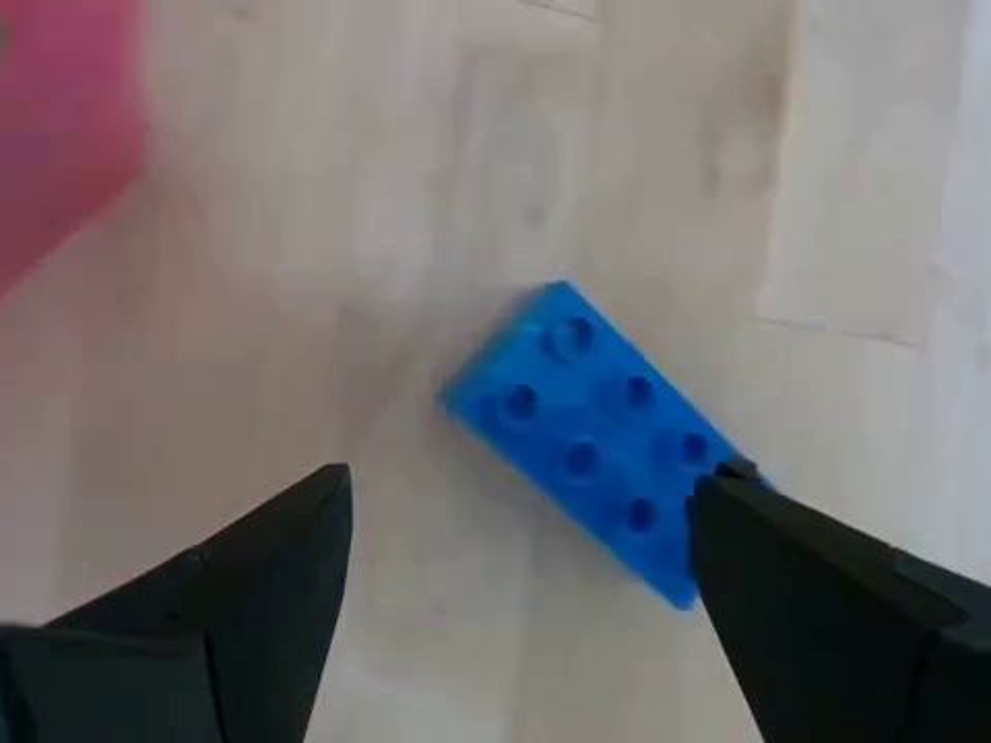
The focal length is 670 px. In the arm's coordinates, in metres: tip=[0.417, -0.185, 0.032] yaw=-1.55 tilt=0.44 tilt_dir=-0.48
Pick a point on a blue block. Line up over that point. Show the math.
Blue block: pixel (599, 446)
Where the gripper would land: (466, 466)
Offset right in the image ≈ 0.021 m
Offset up in the image ≈ 0.006 m
Image right, in the arm's axes = (cos(yaw), sin(yaw)) = (cos(-1.55), sin(-1.55)) = (0.021, -1.000)
Image up, in the arm's axes = (-sin(yaw), cos(yaw)) = (1.000, 0.021)
Move = offset right · image right + offset up · image up = 0.021 · (0.021, -1.000) + 0.006 · (1.000, 0.021) = (0.006, -0.021) m
New position = tip + move = (0.417, -0.185) + (0.006, -0.021) = (0.423, -0.206) m
Length of the move = √(0.006² + (-0.021)²) = 0.022 m
Lined up before the move (within 0.02 m)? 0.022 ≥ 0.02, so no
